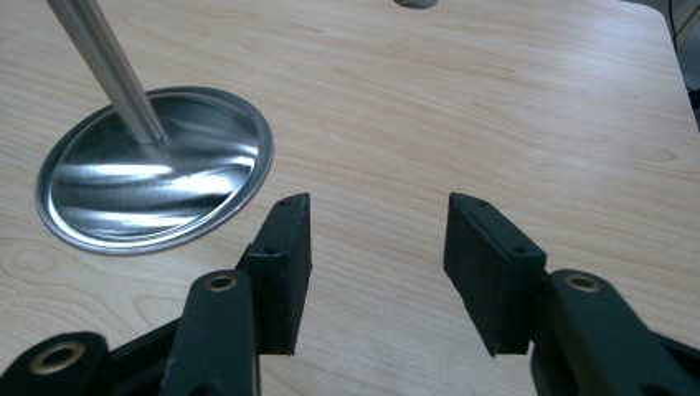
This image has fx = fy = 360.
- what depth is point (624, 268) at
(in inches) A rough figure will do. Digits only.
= 8
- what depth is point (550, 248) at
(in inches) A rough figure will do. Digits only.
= 8
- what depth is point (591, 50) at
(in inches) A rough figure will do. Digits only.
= 13
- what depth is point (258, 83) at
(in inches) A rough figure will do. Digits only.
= 11
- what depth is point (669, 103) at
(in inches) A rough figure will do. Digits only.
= 11
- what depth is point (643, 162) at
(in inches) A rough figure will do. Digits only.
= 10
